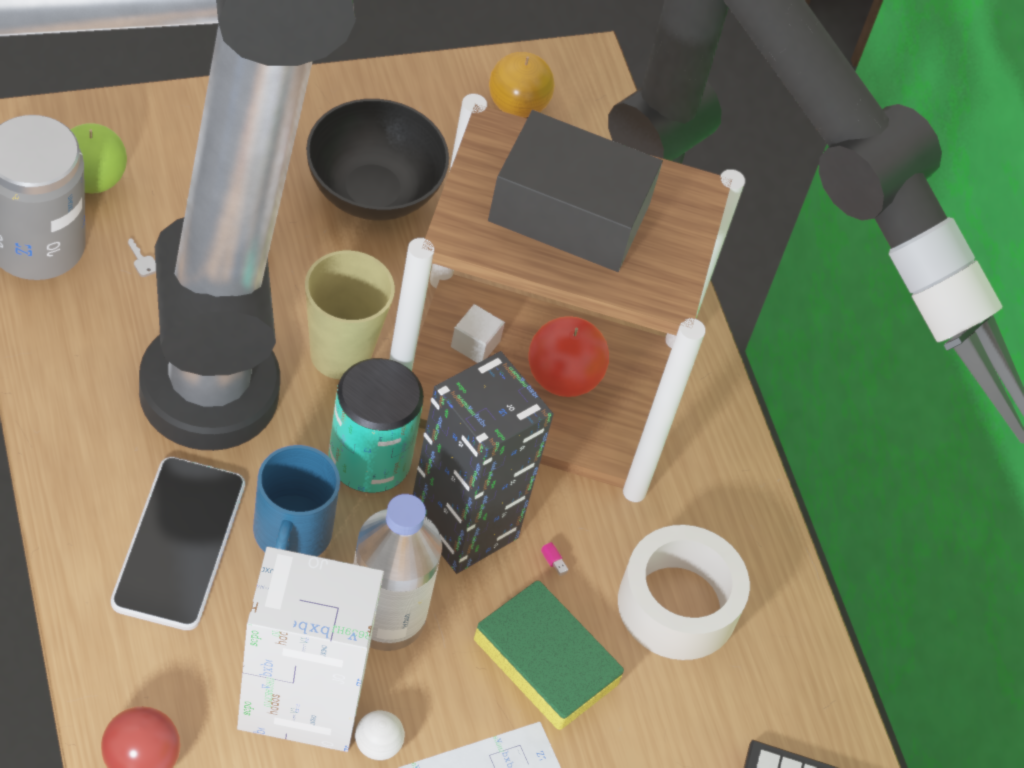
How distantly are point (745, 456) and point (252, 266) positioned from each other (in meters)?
0.52

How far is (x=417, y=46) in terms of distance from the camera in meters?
3.21

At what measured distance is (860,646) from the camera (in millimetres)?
2764

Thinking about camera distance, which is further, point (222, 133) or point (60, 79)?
point (60, 79)

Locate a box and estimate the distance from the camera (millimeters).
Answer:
(307,648), 1717 millimeters

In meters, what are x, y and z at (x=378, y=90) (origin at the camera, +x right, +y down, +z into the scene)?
(-0.133, -0.293, 2.257)

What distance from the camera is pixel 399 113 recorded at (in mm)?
2187

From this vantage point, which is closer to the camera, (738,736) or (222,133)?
(222,133)

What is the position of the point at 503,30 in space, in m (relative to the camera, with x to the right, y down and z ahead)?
(-0.012, -0.508, 3.252)

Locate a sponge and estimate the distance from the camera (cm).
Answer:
[548, 654], 189.8 cm

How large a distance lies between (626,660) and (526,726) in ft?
0.36

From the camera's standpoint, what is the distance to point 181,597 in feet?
6.24

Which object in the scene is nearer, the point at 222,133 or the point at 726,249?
the point at 222,133

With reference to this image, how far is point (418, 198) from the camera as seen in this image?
7.114 ft

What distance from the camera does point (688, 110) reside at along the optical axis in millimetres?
2053

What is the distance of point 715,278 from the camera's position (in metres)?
3.05

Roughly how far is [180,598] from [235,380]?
19.7cm

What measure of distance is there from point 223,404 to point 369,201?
295mm

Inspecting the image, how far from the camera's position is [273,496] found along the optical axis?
6.453ft
